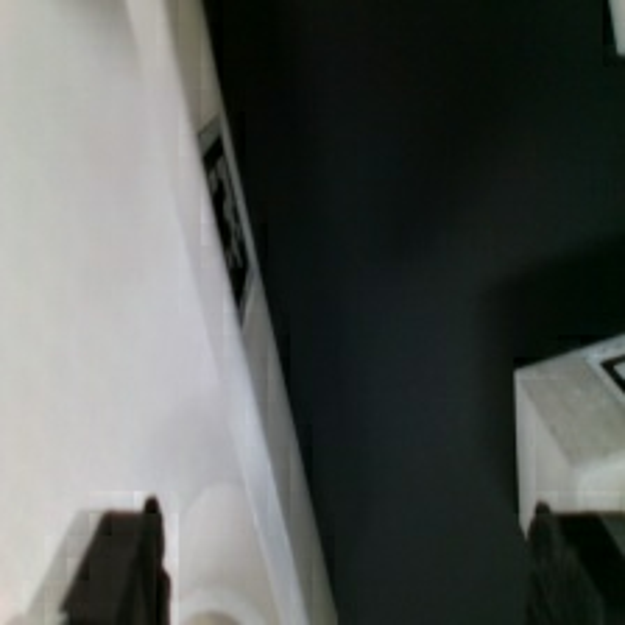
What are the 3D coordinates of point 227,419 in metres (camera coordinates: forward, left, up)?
(0.128, 0.026, -0.018)

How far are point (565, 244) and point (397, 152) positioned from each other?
0.049 m

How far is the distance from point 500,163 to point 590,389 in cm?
4.1

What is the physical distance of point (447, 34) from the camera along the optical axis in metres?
0.110

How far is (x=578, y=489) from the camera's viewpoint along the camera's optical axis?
10.1 cm

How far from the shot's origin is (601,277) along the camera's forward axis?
12.4 centimetres

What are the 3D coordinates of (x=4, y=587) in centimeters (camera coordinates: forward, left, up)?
(13.6, 9.7, -4.9)

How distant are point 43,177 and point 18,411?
40 millimetres

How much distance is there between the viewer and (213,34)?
0.108m

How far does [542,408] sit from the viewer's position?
0.117m

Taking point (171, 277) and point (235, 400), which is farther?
point (171, 277)

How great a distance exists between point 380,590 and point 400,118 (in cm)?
8.4

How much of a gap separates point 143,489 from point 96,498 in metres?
0.014

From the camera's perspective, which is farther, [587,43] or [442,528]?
[442,528]

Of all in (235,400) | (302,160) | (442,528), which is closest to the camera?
(235,400)

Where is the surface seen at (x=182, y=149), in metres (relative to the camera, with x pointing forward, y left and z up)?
(0.084, 0.026, 0.017)

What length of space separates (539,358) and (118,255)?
0.389 feet

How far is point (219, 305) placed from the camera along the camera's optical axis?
0.292 ft

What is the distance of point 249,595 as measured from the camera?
139 mm

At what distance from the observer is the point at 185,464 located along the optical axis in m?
0.130

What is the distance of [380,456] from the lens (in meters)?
0.133

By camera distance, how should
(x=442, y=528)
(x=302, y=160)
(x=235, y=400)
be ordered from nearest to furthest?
(x=235, y=400)
(x=302, y=160)
(x=442, y=528)
